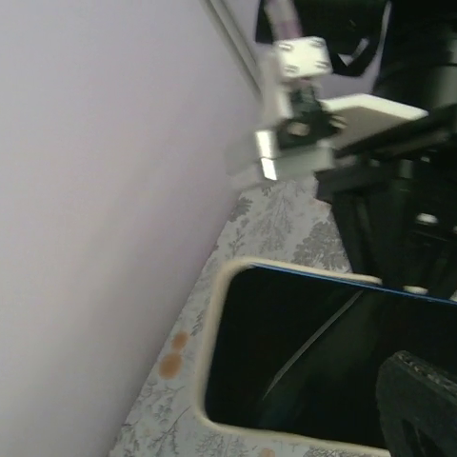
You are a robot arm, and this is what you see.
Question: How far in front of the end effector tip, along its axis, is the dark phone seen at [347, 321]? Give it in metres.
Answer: 0.072

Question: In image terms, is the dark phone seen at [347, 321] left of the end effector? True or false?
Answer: False.

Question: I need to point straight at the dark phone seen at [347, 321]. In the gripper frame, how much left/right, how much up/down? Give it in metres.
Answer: right 0.072, then down 0.040

